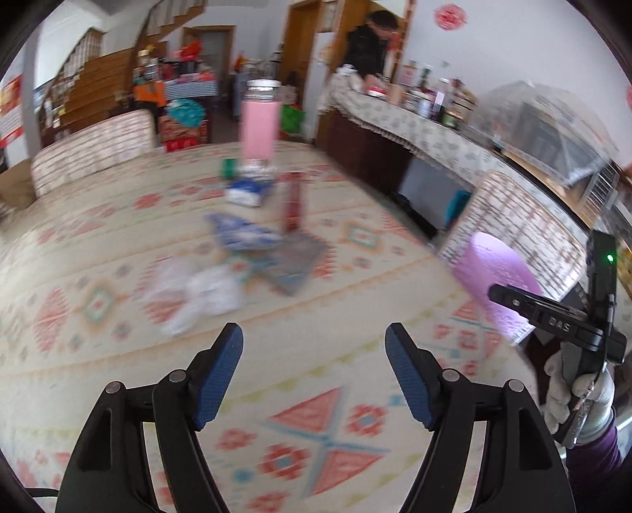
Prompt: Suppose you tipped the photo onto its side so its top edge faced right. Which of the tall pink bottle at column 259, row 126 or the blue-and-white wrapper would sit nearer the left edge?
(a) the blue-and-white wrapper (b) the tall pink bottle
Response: a

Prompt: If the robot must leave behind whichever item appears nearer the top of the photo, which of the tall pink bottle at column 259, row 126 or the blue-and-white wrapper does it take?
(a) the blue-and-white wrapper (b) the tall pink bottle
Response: a

